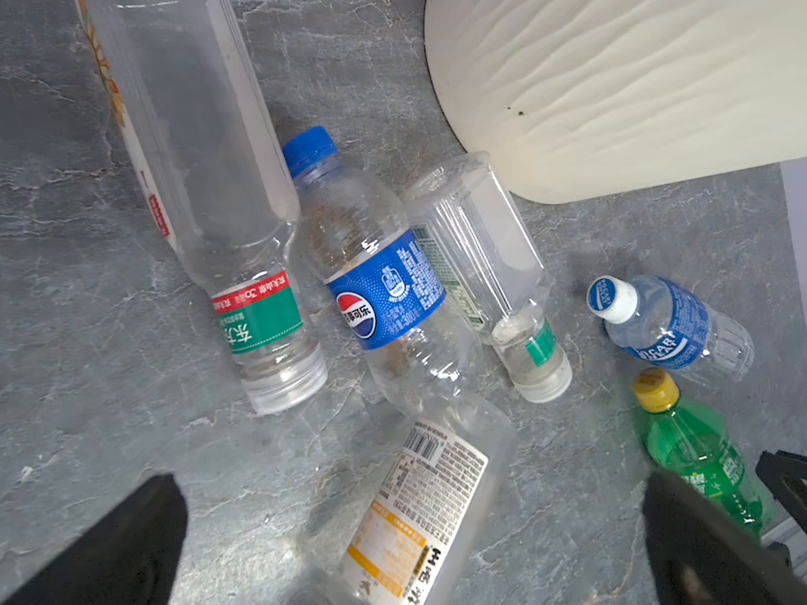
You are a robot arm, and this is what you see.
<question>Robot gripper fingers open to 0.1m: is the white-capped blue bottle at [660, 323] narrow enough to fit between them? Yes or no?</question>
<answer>yes</answer>
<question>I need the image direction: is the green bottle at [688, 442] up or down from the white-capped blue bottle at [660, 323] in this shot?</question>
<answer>down</answer>
